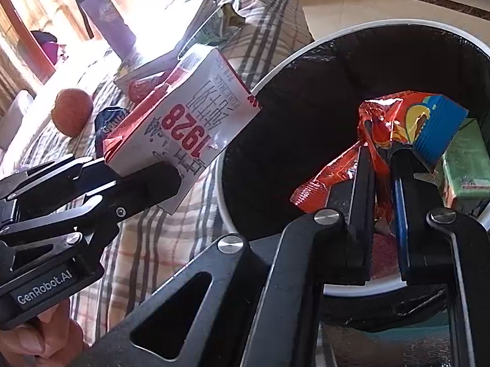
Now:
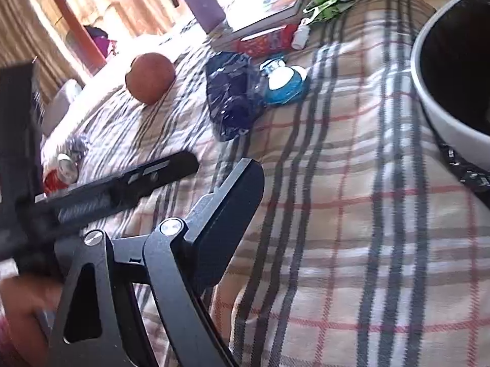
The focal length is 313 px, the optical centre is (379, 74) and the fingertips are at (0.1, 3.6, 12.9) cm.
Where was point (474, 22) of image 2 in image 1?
[310, 80]
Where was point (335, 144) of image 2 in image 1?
[177, 208]
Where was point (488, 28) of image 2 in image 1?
[330, 82]
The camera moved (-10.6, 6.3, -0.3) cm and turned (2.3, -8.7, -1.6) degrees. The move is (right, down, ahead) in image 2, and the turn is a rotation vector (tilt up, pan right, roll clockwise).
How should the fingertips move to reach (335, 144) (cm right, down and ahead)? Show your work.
In image 1: (177, 208)
Lens distortion: too large to triangulate
Depth by eye ≈ 22.3 cm
Right of the camera = (x − centre x) × depth ÷ focal length = (335 − 379) × 22.3 ÷ 313 = -3.1 cm
Down from the camera = (y − centre y) × depth ÷ focal length = (144 − 74) × 22.3 ÷ 313 = 5.0 cm
From the fingertips = (right, down, depth) − fingertips = (-3.1, 5.0, 22.3) − (0.1, 3.6, 12.9) = (-3.2, 1.4, 9.4) cm
If I closed now, would that point be between the fingertips? no
